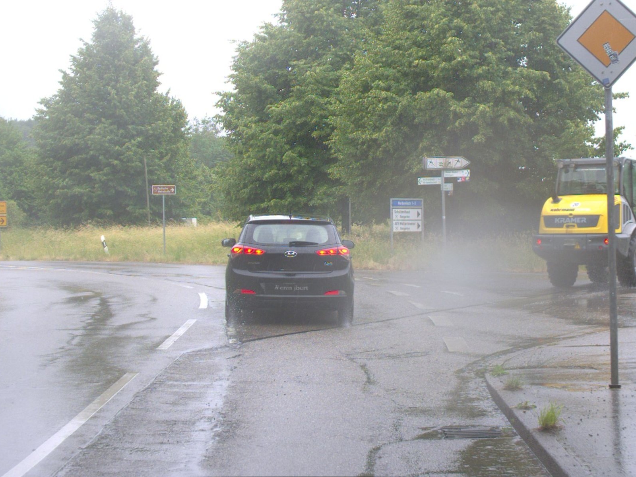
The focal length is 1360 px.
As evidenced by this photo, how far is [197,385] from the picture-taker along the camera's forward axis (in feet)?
40.6

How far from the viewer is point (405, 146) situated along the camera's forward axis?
131 ft

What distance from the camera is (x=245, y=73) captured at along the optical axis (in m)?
50.3

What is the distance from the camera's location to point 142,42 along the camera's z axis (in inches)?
2683

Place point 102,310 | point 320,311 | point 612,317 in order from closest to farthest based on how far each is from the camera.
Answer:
point 320,311
point 102,310
point 612,317

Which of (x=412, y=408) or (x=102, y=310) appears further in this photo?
(x=102, y=310)

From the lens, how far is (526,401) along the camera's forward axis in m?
10.9

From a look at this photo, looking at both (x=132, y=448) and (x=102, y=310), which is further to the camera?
(x=102, y=310)

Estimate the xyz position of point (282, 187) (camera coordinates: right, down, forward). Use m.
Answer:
(-1.28, -1.83, 49.01)

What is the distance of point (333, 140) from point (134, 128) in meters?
17.2

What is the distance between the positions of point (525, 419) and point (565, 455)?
5.62 ft

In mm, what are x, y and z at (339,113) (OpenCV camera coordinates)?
(766, -4399, 48040)

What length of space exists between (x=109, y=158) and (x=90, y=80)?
427 centimetres

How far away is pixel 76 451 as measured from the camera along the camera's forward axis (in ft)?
29.5

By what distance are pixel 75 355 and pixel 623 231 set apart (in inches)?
530

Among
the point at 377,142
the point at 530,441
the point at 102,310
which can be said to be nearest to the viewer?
the point at 530,441

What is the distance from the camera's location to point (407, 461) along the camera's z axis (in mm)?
8692

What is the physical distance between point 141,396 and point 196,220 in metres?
57.0

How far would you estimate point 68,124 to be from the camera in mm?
68059

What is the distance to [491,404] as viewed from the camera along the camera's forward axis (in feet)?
36.1

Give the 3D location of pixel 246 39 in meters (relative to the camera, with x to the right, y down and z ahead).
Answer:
(-2.74, -7.54, 51.94)

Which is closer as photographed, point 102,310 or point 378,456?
point 378,456

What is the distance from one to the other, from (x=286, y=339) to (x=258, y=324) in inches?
66.1
